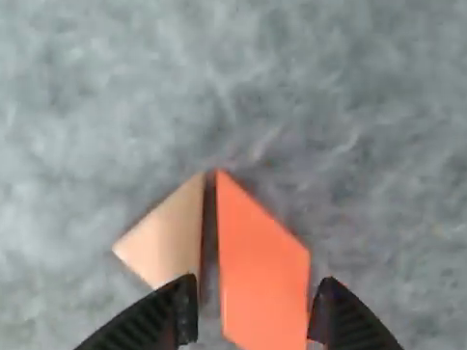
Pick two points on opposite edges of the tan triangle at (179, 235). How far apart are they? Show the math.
True size ≈ 2.0 cm
Opposite edges: (155, 208), (201, 260)
Apparent size = sqrt((201 - 155)^2 + (260 - 208)^2) = 69 px
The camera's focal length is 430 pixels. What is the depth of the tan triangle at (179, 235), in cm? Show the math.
Depth = focal length * true size / apparent size = 430 * 2.0 / 69 = 12.5 cm
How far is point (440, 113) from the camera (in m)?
0.117
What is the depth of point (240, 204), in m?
0.113
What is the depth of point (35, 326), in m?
0.139
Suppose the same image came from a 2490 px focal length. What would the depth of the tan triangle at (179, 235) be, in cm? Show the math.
Depth = focal length * true size / apparent size = 2490 * 2.0 / 69 = 72.2 cm
